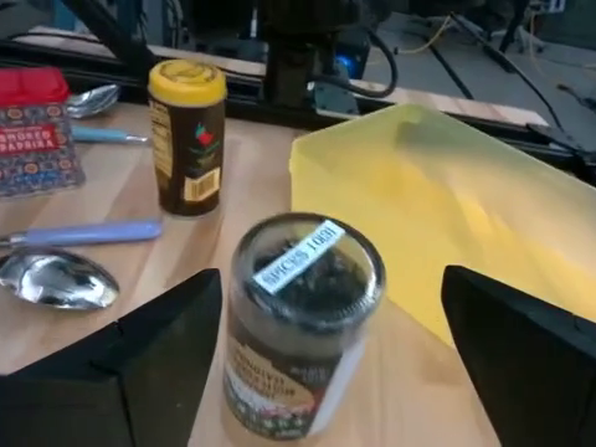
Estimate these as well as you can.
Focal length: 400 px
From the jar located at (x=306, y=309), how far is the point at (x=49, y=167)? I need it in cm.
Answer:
26.2 cm
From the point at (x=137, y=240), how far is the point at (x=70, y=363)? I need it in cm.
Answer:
24.3 cm
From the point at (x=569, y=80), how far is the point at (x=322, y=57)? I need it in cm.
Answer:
437.1 cm
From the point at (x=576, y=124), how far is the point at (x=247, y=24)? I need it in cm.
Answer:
346.4 cm
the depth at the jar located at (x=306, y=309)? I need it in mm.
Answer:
132 mm
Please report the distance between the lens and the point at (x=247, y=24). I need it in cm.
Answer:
26.1 cm
